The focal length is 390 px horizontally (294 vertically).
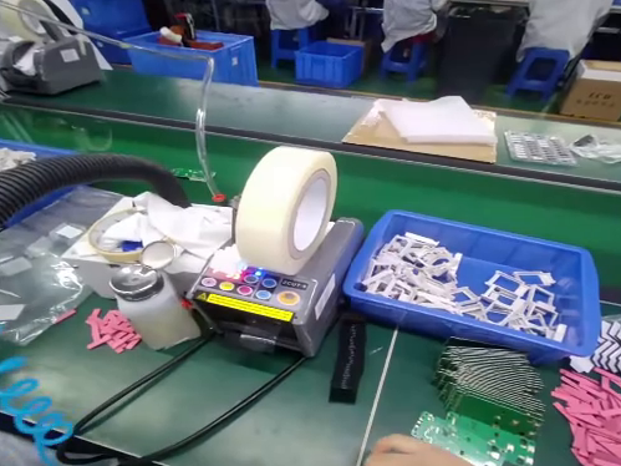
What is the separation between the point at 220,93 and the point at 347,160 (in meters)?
0.64

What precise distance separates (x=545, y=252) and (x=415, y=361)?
0.25 m

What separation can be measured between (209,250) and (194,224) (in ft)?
0.15

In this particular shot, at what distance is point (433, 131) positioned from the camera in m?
0.85

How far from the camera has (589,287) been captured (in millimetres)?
400

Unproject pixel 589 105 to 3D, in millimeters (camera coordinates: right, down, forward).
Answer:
(2001, -1209, 2767)

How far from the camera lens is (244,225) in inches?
10.53

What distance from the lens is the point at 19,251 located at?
520 mm

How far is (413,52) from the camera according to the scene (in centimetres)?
335.9

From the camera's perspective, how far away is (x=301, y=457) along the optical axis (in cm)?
32.6

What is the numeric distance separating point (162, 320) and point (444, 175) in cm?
55.6

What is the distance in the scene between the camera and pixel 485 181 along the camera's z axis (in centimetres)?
69.2

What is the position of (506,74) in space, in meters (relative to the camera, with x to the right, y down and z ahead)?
(1.667, -1.780, 3.324)

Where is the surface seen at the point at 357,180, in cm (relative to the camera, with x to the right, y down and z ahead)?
(8.5, -12.4, 70.4)

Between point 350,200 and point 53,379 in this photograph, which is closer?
point 53,379

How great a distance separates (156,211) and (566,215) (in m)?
0.69

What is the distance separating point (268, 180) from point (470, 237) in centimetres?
32.8

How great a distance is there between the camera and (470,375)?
0.36 meters

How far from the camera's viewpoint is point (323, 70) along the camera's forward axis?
314.8cm
